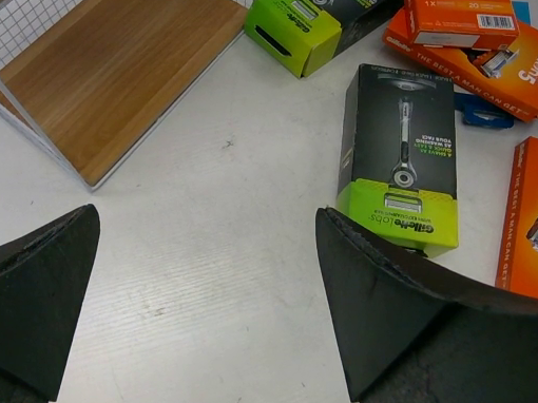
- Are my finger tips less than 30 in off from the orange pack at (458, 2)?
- Yes.
